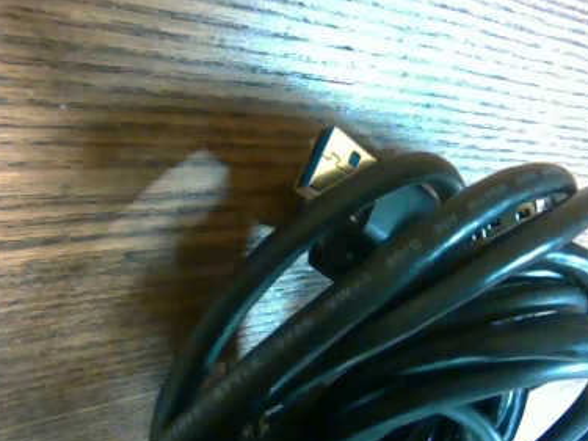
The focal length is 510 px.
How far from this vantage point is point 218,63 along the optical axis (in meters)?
0.081

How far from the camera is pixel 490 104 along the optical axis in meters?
0.126

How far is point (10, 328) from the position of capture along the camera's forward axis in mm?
76

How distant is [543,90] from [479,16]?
1.47 inches

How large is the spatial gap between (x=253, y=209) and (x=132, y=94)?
3.1 cm

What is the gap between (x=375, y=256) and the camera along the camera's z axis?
0.237 feet

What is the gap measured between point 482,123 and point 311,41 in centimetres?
5.7

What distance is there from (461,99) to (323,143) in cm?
4.5

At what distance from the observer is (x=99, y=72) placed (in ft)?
0.230

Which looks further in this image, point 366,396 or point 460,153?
point 460,153

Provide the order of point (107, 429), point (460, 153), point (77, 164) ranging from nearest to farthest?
1. point (77, 164)
2. point (107, 429)
3. point (460, 153)

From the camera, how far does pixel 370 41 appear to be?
97mm

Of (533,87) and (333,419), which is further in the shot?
(533,87)

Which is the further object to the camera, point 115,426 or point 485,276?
point 115,426

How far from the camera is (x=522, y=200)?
0.076 m

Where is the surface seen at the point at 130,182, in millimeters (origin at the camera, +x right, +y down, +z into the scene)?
(-26, -6, 79)

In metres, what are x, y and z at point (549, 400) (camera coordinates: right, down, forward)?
(0.109, 0.077, 0.220)

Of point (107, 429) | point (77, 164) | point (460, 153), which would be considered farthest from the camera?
point (460, 153)

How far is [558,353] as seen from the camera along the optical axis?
0.085 m

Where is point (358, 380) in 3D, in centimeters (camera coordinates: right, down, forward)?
(1.1, 2.7, 8.7)

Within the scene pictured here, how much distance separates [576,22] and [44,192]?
0.132 metres

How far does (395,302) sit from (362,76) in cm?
4.5

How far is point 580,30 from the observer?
0.136 meters
